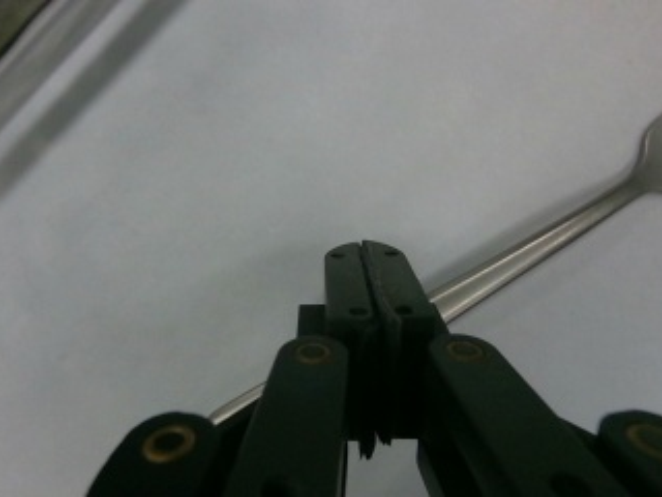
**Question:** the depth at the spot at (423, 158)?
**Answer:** Approx. 4.6 inches.

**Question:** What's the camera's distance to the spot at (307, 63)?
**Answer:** Approx. 4.6 inches.

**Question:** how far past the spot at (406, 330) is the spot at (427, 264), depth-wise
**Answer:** Approx. 1.8 inches.

